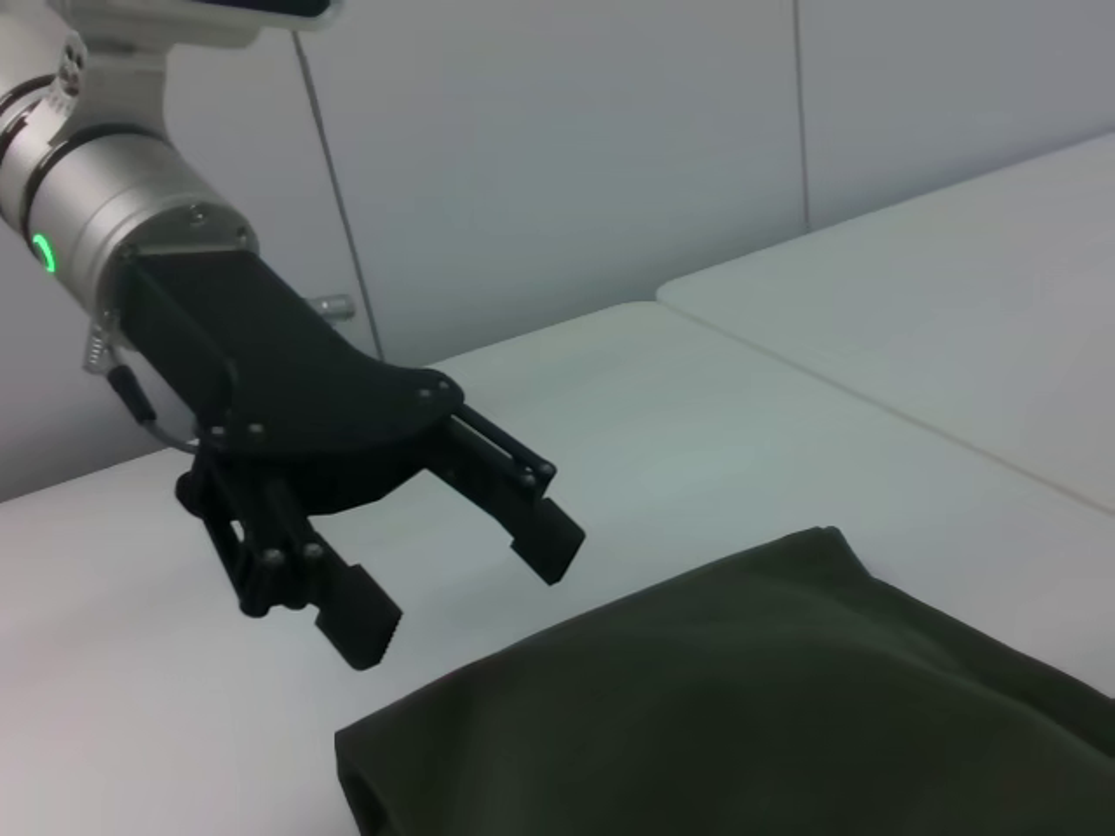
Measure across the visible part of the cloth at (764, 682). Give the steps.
Real size ~ 24.2 cm
Opposite edges: (438, 682), (1077, 682)
Apparent size = 1077 - 438 = 639 px
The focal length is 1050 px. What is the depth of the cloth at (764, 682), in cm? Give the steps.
Depth = focal length * real size / apparent size = 1050 * 24.2 / 639 = 39.8 cm
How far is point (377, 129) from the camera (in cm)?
77.5
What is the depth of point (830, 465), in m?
0.549
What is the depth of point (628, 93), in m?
0.831
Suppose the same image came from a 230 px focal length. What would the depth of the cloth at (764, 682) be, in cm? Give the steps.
Depth = focal length * real size / apparent size = 230 * 24.2 / 639 = 8.7 cm
